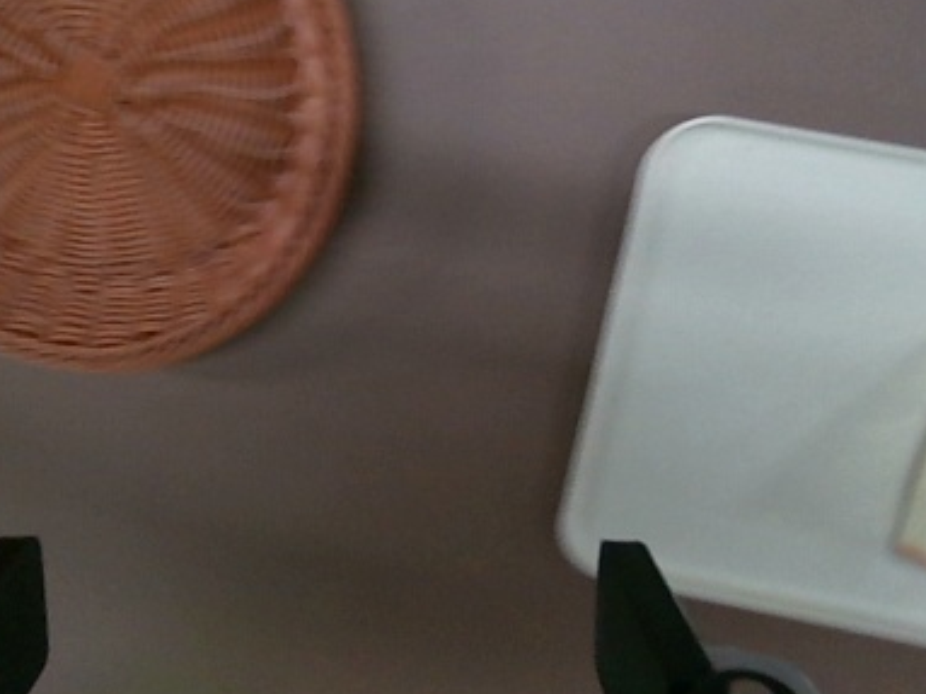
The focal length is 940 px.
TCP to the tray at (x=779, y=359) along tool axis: 32.3 cm
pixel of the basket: (x=78, y=56)
